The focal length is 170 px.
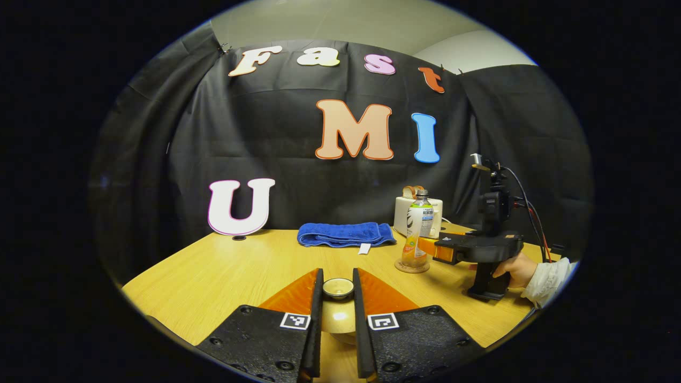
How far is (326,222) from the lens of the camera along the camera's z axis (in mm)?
814

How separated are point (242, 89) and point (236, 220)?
783mm

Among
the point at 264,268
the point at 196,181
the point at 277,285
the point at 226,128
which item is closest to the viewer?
the point at 277,285

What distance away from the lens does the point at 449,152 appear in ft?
2.82

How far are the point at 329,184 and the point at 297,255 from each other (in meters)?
0.42

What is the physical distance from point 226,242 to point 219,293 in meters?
0.33

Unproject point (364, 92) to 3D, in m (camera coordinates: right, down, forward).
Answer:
(0.124, -0.589, 0.749)

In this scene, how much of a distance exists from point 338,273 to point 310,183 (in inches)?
20.14

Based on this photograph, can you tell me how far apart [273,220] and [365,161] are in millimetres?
543

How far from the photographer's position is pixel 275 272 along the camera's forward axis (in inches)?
13.32

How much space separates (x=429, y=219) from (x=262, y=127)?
0.81 metres

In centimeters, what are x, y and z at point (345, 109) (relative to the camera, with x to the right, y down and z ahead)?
(2.1, -43.8, 72.5)

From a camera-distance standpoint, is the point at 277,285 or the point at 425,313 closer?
the point at 425,313

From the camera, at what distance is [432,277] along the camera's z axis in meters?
0.31

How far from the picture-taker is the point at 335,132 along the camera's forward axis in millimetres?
728

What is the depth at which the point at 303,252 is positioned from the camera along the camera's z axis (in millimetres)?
484

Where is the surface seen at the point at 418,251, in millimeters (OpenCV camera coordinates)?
(195, 168, 369)

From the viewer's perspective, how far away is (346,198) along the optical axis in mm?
814

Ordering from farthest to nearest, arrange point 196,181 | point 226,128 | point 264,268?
point 226,128 → point 196,181 → point 264,268

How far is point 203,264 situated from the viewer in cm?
28.7

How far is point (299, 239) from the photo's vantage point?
555 millimetres

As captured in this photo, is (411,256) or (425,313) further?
(411,256)

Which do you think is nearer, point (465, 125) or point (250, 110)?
point (250, 110)
